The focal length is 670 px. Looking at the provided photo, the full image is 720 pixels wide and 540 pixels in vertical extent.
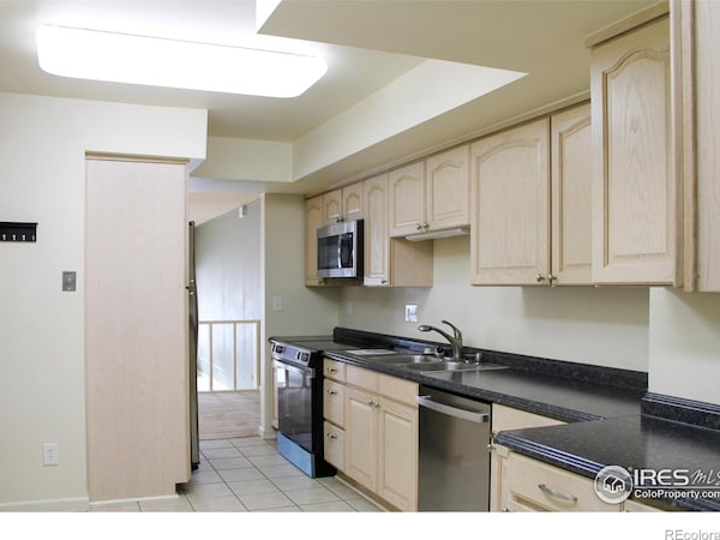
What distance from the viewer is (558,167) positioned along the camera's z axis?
2.84 metres

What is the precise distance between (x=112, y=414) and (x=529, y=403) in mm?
2558

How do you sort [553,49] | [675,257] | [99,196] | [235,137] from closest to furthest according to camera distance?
[675,257] < [553,49] < [99,196] < [235,137]

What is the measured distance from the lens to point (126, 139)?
3907 mm

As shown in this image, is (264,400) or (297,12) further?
(264,400)

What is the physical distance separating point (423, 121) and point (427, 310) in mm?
1535

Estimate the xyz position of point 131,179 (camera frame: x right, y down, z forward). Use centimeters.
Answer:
(-136, -54, 396)

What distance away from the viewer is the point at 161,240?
4.00 metres

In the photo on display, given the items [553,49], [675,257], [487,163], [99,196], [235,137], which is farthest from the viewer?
[235,137]

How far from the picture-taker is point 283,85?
3.36m

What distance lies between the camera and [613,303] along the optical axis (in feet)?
9.44

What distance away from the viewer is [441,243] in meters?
4.27

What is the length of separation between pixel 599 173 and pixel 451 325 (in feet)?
5.73

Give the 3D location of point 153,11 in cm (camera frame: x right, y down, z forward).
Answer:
(-83, -103, 267)

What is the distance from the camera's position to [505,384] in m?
2.85

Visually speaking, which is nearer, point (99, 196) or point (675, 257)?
point (675, 257)

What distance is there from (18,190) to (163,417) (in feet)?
5.05

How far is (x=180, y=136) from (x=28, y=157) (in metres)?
0.84

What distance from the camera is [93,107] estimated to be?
3.85 meters

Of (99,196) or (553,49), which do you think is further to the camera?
(99,196)

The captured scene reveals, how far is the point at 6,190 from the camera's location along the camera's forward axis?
3700mm

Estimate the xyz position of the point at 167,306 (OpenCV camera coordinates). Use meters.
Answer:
(-1.15, 0.22, 4.00)

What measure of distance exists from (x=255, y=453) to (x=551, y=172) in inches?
130
